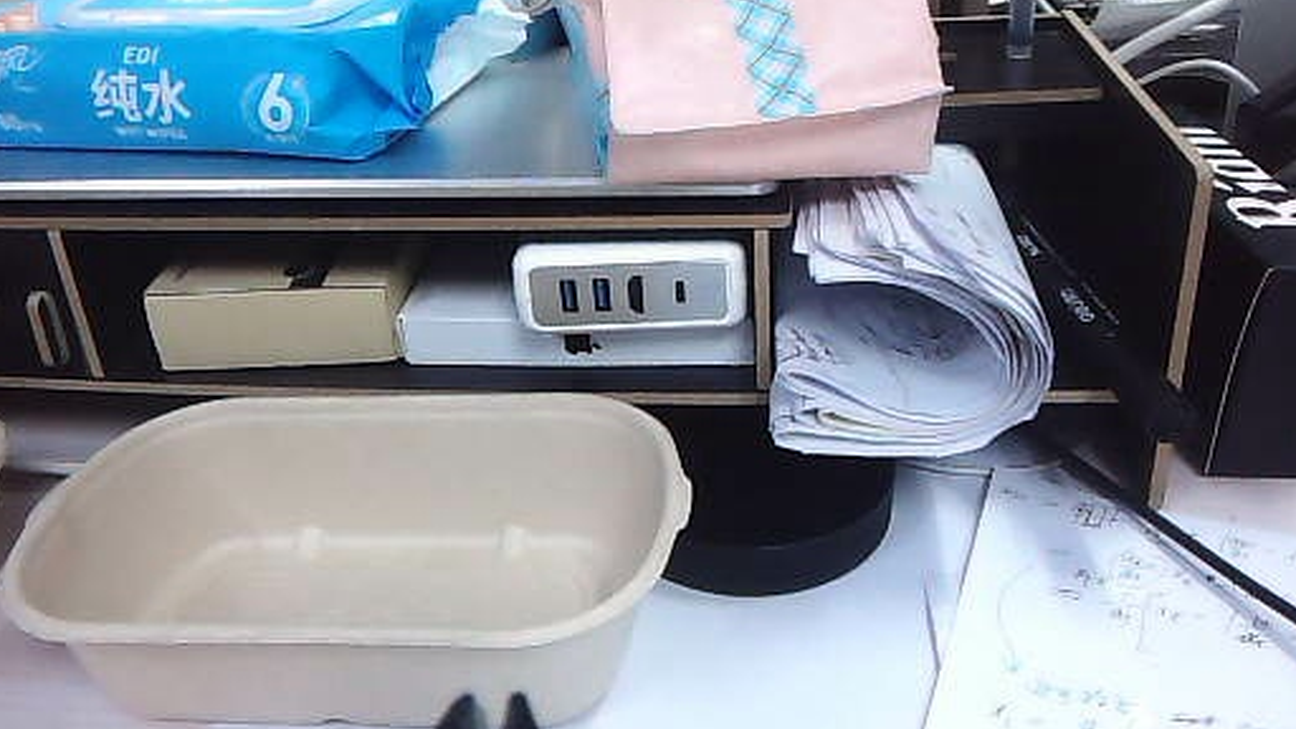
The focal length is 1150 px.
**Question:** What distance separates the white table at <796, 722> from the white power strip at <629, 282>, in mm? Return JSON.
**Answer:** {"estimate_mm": 142}

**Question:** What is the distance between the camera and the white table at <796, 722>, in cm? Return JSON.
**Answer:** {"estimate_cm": 31.6}

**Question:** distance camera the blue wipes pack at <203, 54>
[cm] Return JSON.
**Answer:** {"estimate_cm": 39.4}

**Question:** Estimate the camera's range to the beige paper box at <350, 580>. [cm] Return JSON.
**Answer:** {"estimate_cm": 37.6}

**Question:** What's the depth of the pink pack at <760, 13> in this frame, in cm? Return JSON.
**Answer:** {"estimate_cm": 35.0}

